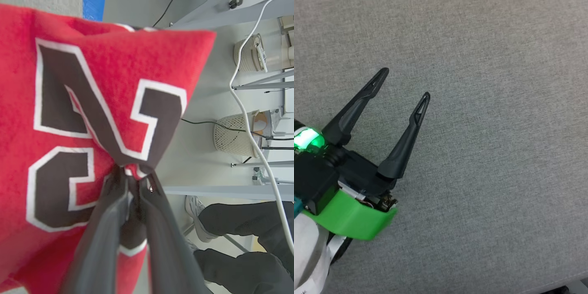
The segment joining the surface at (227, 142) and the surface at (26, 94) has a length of 61.4 inches.
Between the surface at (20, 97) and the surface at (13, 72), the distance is 0.5 inches.
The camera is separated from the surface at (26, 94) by 3.9 inches.
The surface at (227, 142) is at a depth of 59.8 inches.
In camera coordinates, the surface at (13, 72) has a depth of 3.9 inches.
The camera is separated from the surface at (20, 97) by 3.9 inches.
